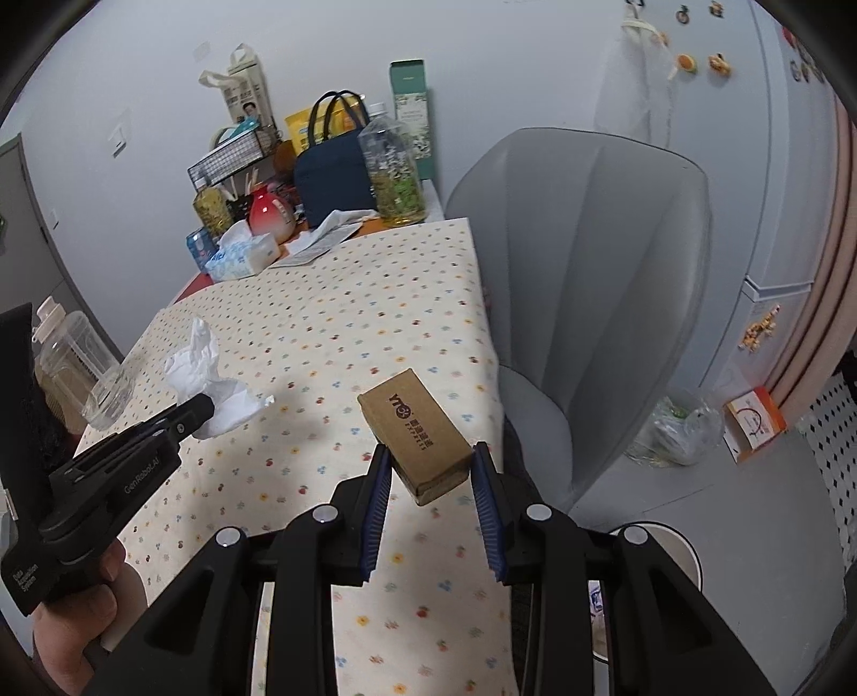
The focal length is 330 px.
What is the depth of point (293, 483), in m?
0.229
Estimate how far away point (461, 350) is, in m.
0.298
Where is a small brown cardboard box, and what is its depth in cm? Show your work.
Pixel: (433, 455)
Opposite edges: (390, 451), (447, 417)
Size in pixels = √((447 − 390)² + (451 − 417)²) = 66 px
Actual size ≈ 2.4 cm
Distance from the camera = focal length × actual size ÷ size in pixels = 330 × 2.4 ÷ 66 = 12.0 cm
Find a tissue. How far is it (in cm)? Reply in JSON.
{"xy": [192, 368], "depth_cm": 17.9}
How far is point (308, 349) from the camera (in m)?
0.344
